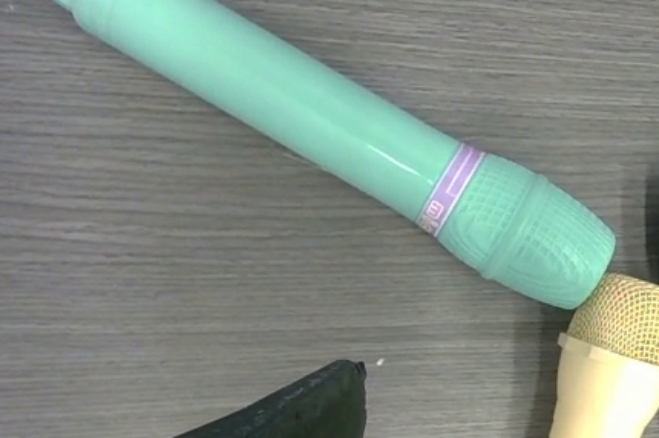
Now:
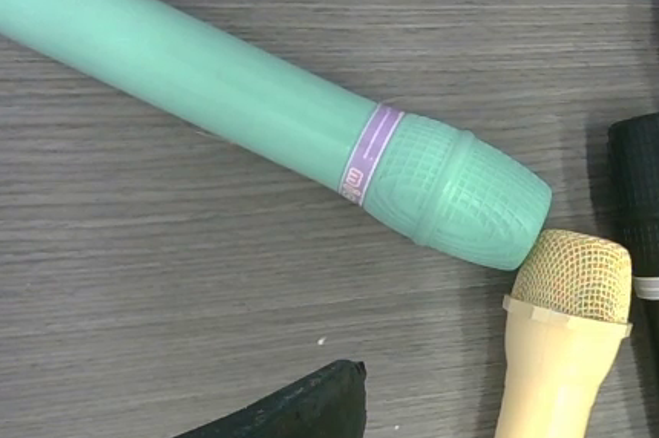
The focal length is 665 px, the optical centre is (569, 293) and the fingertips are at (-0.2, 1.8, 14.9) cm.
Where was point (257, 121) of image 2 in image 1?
[349, 150]
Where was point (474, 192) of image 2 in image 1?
[546, 232]
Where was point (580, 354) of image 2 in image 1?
[629, 394]
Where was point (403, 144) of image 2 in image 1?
[484, 183]
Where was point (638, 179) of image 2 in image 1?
out of view
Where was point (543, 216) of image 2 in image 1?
[607, 260]
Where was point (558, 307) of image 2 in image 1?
[615, 348]
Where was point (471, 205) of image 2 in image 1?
[542, 245]
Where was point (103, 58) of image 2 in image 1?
[215, 82]
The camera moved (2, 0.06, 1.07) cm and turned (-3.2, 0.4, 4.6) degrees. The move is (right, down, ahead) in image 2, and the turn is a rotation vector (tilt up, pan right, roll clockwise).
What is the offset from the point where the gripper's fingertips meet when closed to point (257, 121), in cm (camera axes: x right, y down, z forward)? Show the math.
Same point in image 1: (349, 150)
Lens distortion: small
Corrected for the turn = (349, 150) rotated by (3.2, -0.4, -4.6) degrees = (328, 129)
Disparity in x = 328 − 257 = 71 px
Pixels from centre = 328 − 569 = -241 px
Depth = (focal length × move right − pixels from centre × move ahead) / disparity = (665 × 2 − (-241) × 1.07) / 71 = (1330 − (-257.87)) / 71 = 1587.87 / 71 = 22.4 cm
Right of the camera = (x − centre x) × depth / focal length = (257 − 569) × 22.4 / 665 = -10.5 cm
Down from the camera = (y − centre y) × depth / focal length = (121 − 293) × 22.4 / 665 = -5.8 cm
Offset = (right, down, depth) − fingertips = (-10.5, -5.8, 22.4) − (-0.2, 1.8, 14.9) = (-10.3, -7.6, 7.5) cm
Between the fingers? no
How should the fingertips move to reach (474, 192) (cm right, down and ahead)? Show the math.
Same point in image 1: (546, 232)
Lens distortion: small
Corrected for the turn = (546, 232) rotated by (3.2, -0.4, -4.6) degrees = (535, 197)
Disparity in x = 535 − 474 = 61 px
Pixels from centre = 535 − 569 = -34 px
Depth = (focal length × move right − pixels from centre × move ahead) / disparity = (665 × 2 − (-34) × 1.07) / 61 = (1330 − (-36.38)) / 61 = 1366.38 / 61 = 22.4 cm
Right of the camera = (x − centre x) × depth / focal length = (474 − 569) × 22.4 / 665 = -3.2 cm
Down from the camera = (y − centre y) × depth / focal length = (192 − 293) × 22.4 / 665 = -3.4 cm
Offset = (right, down, depth) − fingertips = (-3.2, -3.4, 22.4) − (-0.2, 1.8, 14.9) = (-3.0, -5.2, 7.5) cm
Between the fingers? no
